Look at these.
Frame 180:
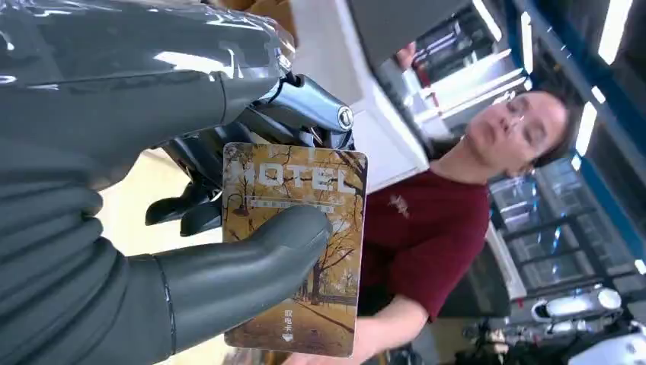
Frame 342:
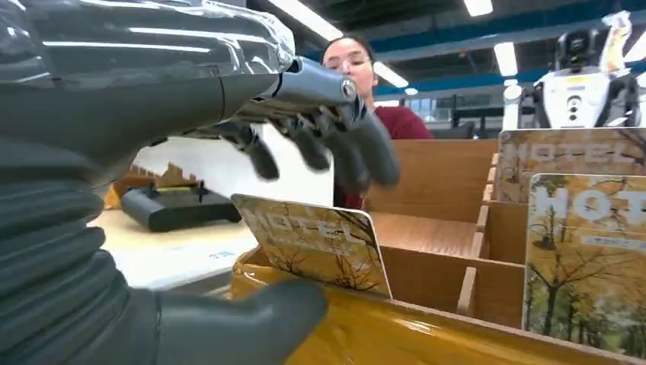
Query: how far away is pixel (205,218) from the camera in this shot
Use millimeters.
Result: Estimated at 559 mm.
